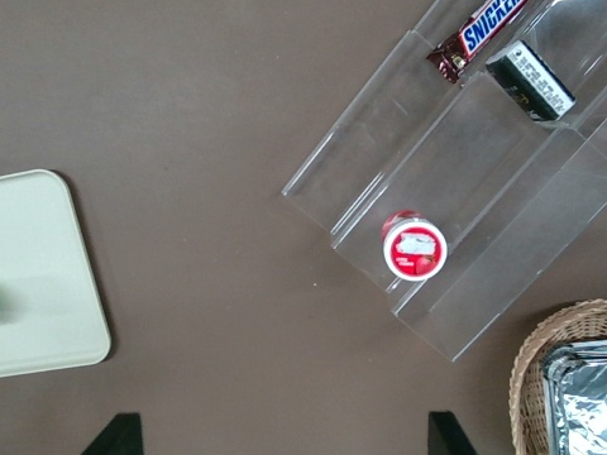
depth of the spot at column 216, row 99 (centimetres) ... 59.4
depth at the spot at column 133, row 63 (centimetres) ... 59.7
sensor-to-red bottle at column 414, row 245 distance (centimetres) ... 42.6
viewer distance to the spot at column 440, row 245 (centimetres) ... 42.4
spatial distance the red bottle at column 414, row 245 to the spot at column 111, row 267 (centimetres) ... 41.4
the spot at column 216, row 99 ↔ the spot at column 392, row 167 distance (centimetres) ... 22.6
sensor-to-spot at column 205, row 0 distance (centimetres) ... 57.5
